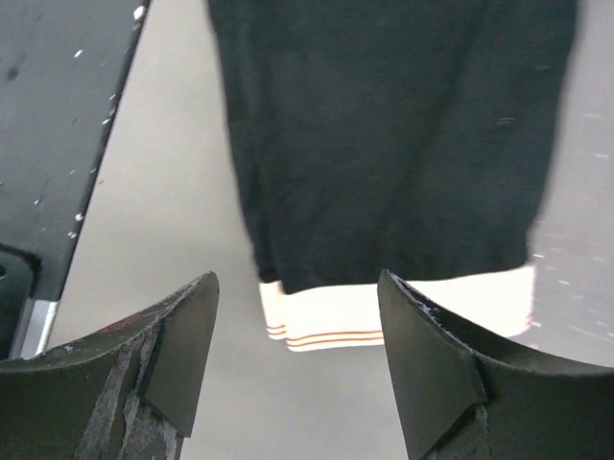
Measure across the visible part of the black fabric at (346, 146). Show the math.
Actual span ≈ 16.0 cm
Endpoints: (231, 146), (552, 146)
Apparent span = 552 - 231 = 321 px
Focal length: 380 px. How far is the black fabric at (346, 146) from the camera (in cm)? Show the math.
Distance = focal length · actual span / apparent span = 380 · 16.0 / 321 = 18.9 cm
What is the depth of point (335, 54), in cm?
18.2
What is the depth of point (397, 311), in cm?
12.1
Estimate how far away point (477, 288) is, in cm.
19.2
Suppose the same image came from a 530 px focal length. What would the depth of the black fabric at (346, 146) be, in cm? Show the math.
Distance = focal length · actual span / apparent span = 530 · 16.0 / 321 = 26.4 cm
